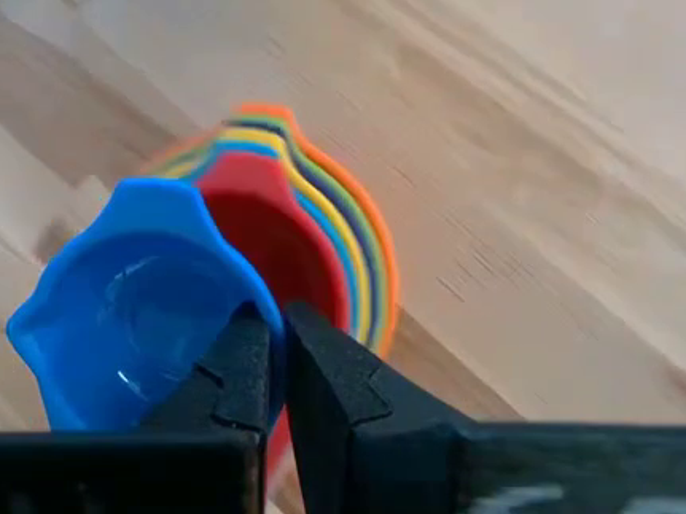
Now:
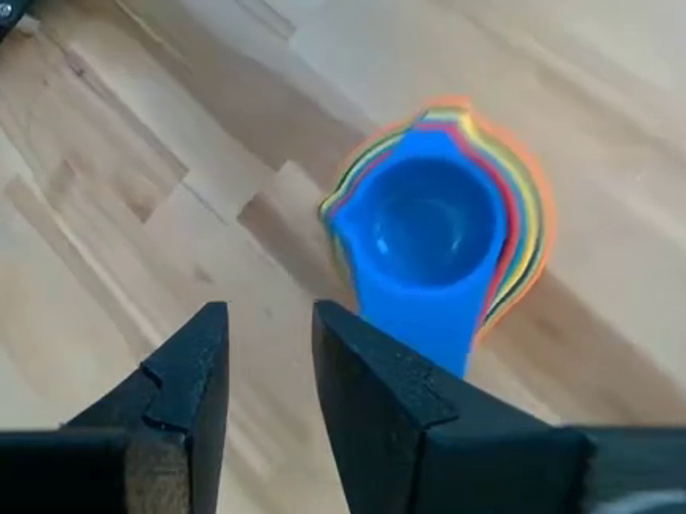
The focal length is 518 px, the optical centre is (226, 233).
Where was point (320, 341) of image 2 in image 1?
on the gripper
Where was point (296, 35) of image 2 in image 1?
[90, 3]
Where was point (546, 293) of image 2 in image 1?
[410, 348]
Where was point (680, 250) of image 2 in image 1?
[571, 290]
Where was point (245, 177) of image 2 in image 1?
[40, 197]
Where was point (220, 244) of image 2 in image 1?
[16, 288]
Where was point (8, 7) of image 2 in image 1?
out of view
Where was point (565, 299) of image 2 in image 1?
[434, 356]
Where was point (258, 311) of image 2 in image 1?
hidden
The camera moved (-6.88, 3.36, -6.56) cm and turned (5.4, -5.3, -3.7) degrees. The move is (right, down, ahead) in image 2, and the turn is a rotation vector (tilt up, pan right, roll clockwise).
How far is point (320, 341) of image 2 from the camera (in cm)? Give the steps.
Same point in image 1: it moves with the camera, so can't triangulate
Depth by eye ≈ 9.8 cm
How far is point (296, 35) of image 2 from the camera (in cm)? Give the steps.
Same point in image 1: (90, 3)
Lens distortion: small
Corrected for the turn = (90, 3) rotated by (-5.4, 5.3, 3.7) degrees = (157, 57)
Shift in x = 157 - 296 = -139 px
Pixels from centre = 157 - 226 = -69 px
Depth = (focal length * move right - pixels from centre * move ahead) / shift = (518 * (-6.88) - (-69) * (-6.56)) / (-139) = (-3563.84 - 452.64) / (-139) = -4016.48 / (-139) = 28.9 cm
